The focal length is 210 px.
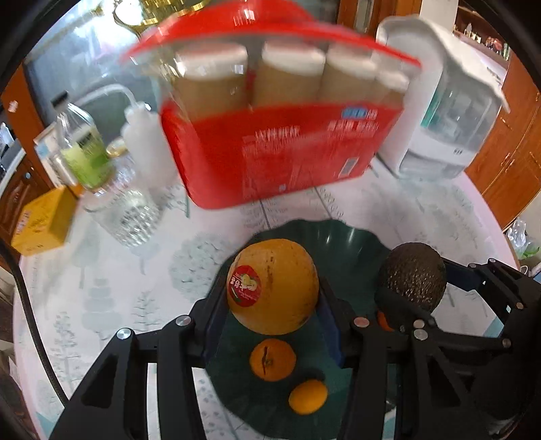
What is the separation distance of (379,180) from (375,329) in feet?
1.03

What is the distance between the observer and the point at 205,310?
0.09m

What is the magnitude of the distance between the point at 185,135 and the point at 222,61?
0.07 m

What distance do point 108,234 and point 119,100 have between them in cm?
20.3

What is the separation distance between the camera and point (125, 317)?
18.2cm

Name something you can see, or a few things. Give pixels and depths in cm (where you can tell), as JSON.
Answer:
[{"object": "yellow box", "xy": [44, 220]}, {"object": "red carton", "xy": [281, 149], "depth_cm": 19.7}, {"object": "plate", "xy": [352, 237], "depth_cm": 22.9}, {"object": "green-labelled bottle", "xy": [85, 149]}, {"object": "tablecloth", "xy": [101, 288], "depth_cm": 19.5}, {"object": "clear ribbed glass", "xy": [128, 210]}]

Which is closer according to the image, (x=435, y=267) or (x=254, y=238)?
(x=435, y=267)

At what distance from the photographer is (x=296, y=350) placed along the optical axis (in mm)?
175

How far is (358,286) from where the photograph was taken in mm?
211

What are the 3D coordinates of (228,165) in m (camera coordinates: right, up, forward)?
(-0.040, 0.062, 0.193)

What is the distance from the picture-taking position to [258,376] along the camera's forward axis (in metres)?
0.16

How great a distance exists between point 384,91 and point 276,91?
132 mm

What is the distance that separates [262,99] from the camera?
153 millimetres

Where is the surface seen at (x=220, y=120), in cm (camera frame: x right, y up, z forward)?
(-3.8, 8.4, 14.3)

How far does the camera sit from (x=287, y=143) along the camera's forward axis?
0.19 meters

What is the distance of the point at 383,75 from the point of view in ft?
0.52

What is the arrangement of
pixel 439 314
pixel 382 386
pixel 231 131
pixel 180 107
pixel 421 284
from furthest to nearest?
pixel 439 314, pixel 231 131, pixel 180 107, pixel 421 284, pixel 382 386

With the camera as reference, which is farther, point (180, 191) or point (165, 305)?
point (180, 191)
